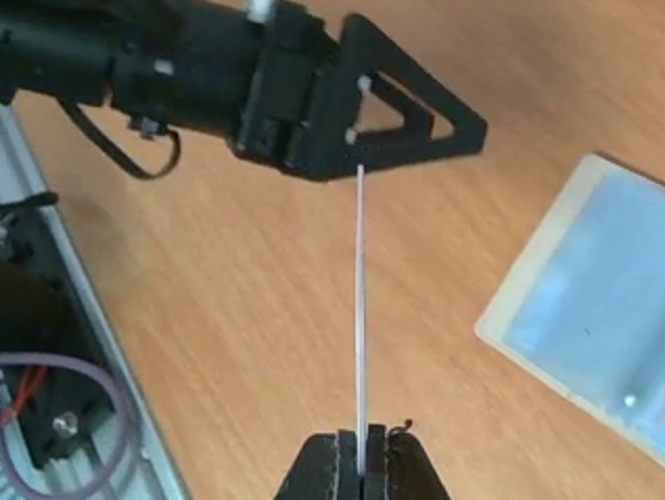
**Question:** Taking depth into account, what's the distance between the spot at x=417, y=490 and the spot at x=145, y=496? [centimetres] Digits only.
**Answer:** 43

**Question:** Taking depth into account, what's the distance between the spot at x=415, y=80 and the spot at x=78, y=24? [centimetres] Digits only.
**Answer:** 13

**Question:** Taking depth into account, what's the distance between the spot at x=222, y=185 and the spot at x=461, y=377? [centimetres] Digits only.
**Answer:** 21

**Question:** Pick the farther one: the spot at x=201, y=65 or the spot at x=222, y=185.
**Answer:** spot at x=222, y=185

